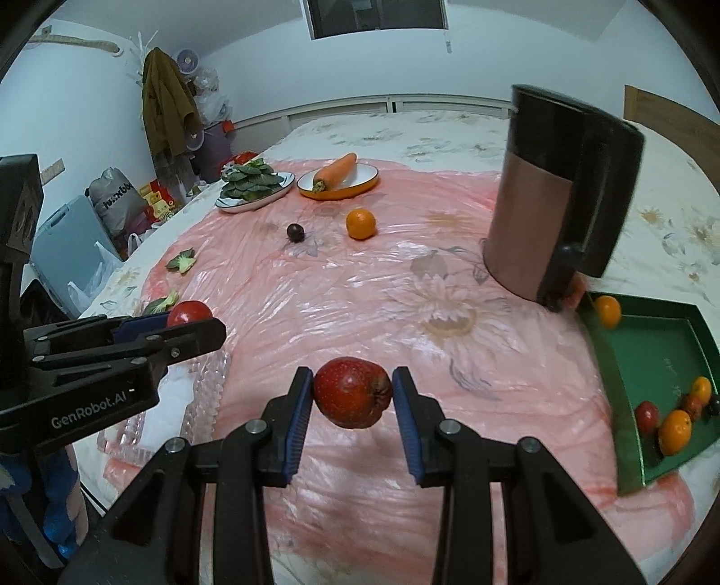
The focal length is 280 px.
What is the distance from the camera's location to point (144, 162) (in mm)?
1335

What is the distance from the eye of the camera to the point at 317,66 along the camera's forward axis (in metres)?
1.412

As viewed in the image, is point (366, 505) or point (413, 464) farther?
point (366, 505)

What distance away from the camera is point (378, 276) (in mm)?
318

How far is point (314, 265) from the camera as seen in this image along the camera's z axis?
0.354 meters

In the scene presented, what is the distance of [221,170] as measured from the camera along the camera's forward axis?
1.766 meters

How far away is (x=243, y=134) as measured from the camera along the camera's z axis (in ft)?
6.154

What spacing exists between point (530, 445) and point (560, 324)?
243mm

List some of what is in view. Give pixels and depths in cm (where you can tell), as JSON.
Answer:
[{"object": "kettle", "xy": [554, 198], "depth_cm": 20.1}, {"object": "green tray", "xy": [630, 432]}, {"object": "small fruits", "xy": [675, 416]}, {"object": "clear glass dish", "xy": [207, 392]}, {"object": "clutter", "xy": [135, 203], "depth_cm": 116.7}]

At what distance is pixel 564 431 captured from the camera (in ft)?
0.487

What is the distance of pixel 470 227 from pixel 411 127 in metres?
0.788

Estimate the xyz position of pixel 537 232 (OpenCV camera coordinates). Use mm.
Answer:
(194, -73, 236)

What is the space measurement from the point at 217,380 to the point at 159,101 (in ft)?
6.265

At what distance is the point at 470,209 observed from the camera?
1.329ft

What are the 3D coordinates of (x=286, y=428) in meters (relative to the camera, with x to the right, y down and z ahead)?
(-0.020, 0.039, 0.078)

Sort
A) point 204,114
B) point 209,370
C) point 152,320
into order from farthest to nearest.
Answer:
1. point 204,114
2. point 209,370
3. point 152,320

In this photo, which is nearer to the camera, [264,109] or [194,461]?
[194,461]

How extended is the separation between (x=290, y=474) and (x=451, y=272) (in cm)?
29.2
